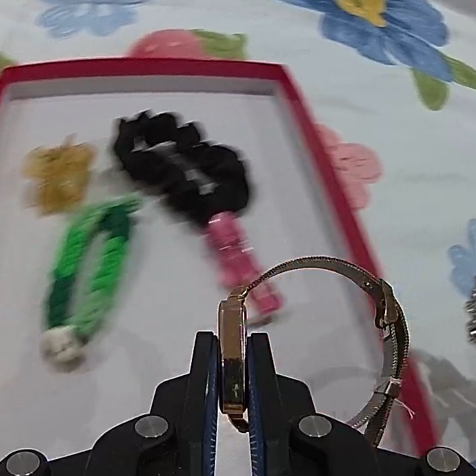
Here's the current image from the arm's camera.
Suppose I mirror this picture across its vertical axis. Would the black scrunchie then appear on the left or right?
Right

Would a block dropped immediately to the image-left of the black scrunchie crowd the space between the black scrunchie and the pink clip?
No

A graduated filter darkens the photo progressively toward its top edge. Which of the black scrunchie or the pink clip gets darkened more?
The black scrunchie

